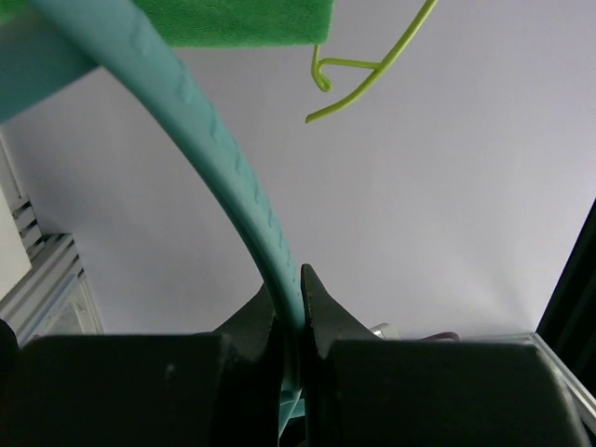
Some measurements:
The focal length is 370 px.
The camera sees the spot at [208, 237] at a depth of 0.620 m.
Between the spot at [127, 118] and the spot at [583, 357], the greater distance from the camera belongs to the spot at [583, 357].
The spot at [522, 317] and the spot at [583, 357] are 1.477 m apart.
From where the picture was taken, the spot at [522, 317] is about 0.774 m away.
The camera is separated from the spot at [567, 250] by 0.694 m.
